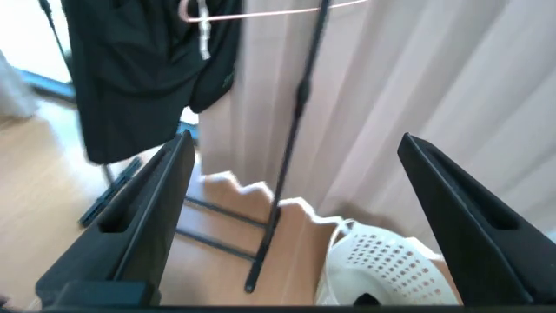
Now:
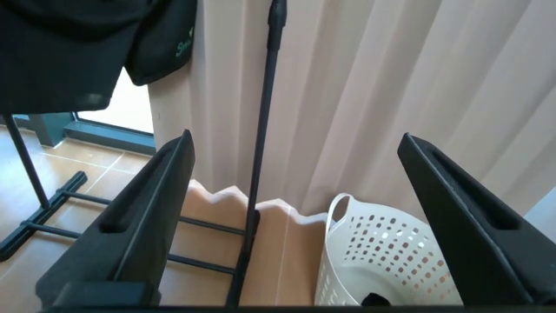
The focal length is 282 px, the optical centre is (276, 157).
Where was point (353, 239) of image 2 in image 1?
[355, 249]
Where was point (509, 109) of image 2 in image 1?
[520, 165]
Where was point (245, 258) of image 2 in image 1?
[264, 249]
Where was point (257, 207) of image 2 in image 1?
[280, 203]
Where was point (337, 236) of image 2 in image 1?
[340, 248]
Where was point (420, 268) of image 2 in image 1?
[410, 283]
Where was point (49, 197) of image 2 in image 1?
[114, 179]
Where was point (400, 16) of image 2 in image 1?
[423, 75]
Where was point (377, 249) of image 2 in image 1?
[376, 259]
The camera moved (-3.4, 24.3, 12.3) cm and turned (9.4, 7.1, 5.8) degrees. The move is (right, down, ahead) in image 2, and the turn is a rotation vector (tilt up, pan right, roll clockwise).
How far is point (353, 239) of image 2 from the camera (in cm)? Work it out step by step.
Same point in image 1: (355, 249)
Lens distortion: small
Without the rotation = (355, 249) rotated by (-9.4, -7.1, -5.8) degrees = (334, 293)
Disparity in y = 293 - 239 = 54 px
Pixels from centre = 293 - 157 = 136 px
Depth = (focal length · move down - pixels from centre · move ahead) / disparity = (282 · 24.3 - 136 · 12.3) / 54 = (6852.6 - 1672.8) / 54 = 5179.8 / 54 = 95.9 cm
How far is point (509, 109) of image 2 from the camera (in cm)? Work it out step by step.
Same point in image 1: (520, 165)
Lens distortion: small
Without the rotation = (520, 165) rotated by (-9.4, -7.1, -5.8) degrees = (469, 188)
Disparity in y = 188 - 109 = 79 px
Pixels from centre = 188 - 157 = 31 px
Depth = (focal length · move down - pixels from centre · move ahead) / disparity = (282 · 24.3 - 31 · 12.3) / 79 = (6852.6 - 381.3) / 79 = 6471.3 / 79 = 81.9 cm
